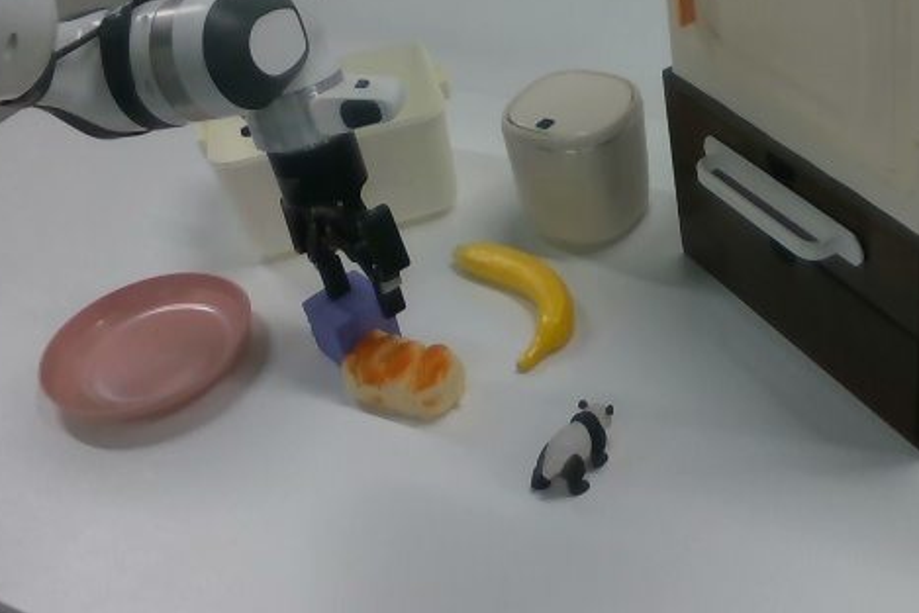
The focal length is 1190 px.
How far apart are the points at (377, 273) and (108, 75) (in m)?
0.271
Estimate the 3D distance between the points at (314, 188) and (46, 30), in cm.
33.6
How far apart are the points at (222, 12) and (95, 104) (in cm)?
12.3
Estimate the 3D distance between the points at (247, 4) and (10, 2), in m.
0.235
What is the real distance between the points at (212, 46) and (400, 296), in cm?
28.7
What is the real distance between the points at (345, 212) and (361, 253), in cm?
3.9
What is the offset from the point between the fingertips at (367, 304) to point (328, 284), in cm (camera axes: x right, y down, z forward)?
-4.0, -1.6, 2.0
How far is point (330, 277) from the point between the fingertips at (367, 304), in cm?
4.9
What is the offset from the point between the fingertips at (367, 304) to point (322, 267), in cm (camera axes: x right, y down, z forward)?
-4.4, -3.3, 1.4
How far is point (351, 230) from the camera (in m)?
1.010
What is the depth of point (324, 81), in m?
0.973
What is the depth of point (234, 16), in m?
0.862
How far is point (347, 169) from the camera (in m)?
1.004
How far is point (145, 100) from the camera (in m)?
0.876
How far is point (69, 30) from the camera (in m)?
0.878
